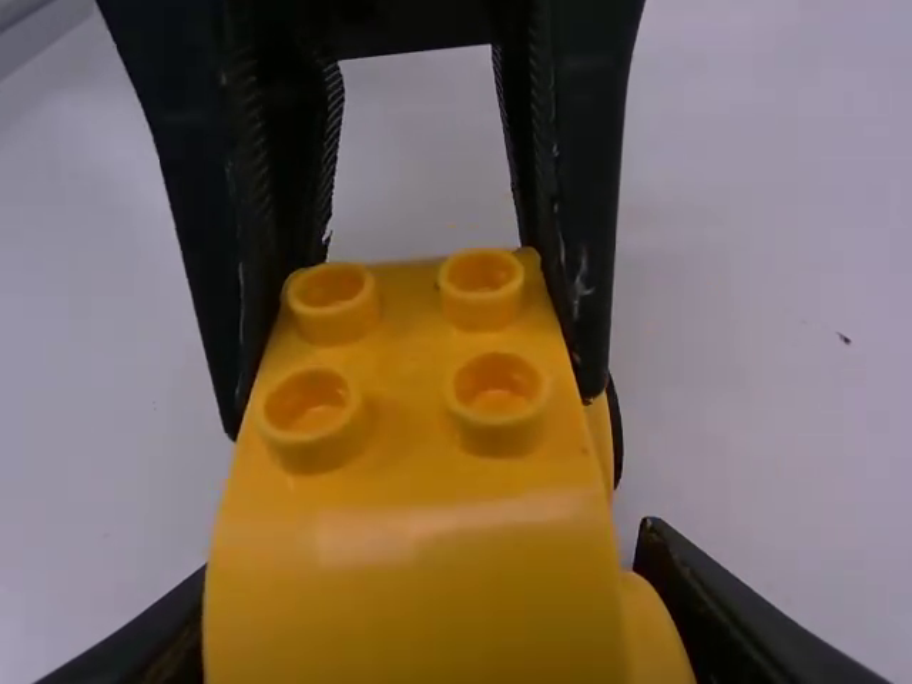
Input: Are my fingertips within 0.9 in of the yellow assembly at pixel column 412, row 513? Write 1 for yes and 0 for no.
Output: 0
